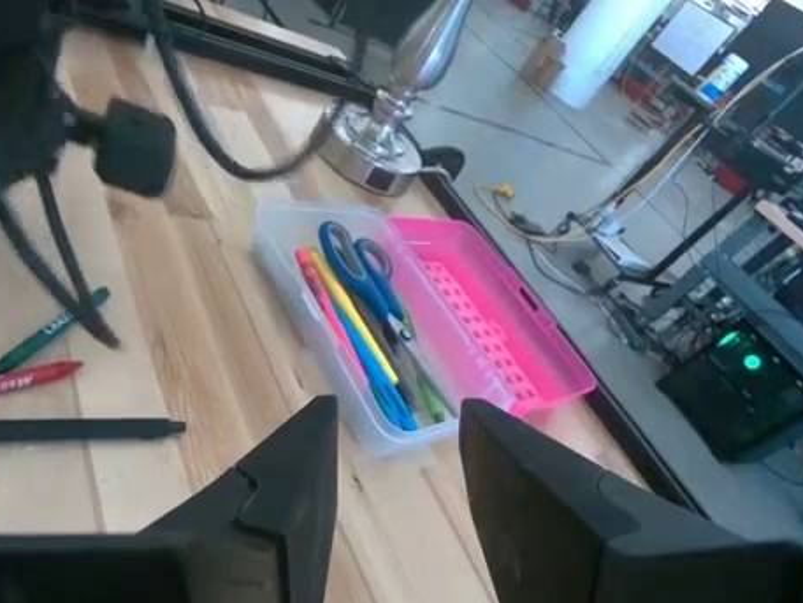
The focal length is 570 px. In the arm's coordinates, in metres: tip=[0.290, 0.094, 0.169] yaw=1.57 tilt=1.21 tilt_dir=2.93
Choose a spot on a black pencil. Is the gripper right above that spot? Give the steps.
Black pencil: pixel (6, 431)
Where the gripper would land: below the picture
Offset right in the picture ≈ -0.084 m
Offset up in the picture ≈ 0.085 m
Picture right, in the arm's axes = (cos(yaw), sin(yaw)) = (cos(1.57), sin(1.57)) = (0.001, 1.000)
Picture up, in the arm's axes = (-sin(yaw), cos(yaw)) = (-1.000, 0.001)
Move = offset right · picture right + offset up · picture up = -0.084 · (0.001, 1.000) + 0.085 · (-1.000, 0.001) = (-0.085, -0.084) m
Goal = tip + move = (0.290, 0.094) + (-0.085, -0.084) = (0.205, 0.010) m
Distance to move = √((-0.085)² + (-0.084)²) = 0.120 m
Lined up (within 0.02 m)? 0.120 ≥ 0.02, so no
